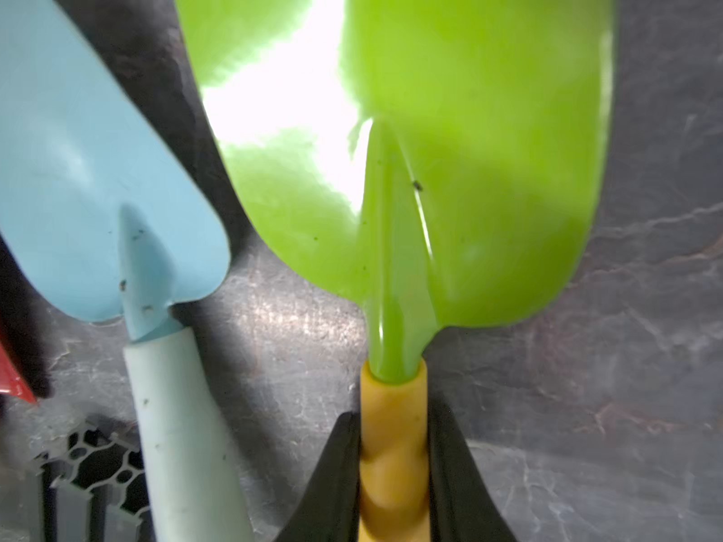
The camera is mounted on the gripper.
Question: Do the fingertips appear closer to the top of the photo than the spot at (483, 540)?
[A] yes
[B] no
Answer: [A]

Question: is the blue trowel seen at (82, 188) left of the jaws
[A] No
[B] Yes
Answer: [B]

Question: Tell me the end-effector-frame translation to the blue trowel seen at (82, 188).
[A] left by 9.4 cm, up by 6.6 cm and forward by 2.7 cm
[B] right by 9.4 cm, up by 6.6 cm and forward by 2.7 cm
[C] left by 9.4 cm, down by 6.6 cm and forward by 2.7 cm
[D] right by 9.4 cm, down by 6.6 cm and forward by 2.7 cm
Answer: [A]

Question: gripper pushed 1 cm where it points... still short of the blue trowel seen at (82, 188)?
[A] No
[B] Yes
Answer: [B]

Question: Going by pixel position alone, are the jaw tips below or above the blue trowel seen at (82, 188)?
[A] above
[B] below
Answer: [B]

